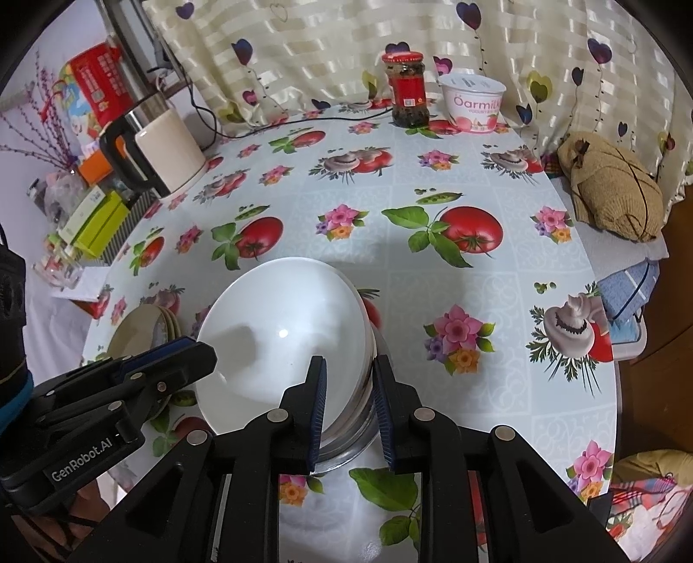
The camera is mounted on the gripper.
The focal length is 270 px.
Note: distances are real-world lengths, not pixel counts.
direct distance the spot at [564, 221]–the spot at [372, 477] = 31.4cm
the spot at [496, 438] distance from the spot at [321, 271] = 11.9cm
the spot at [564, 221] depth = 21.5cm
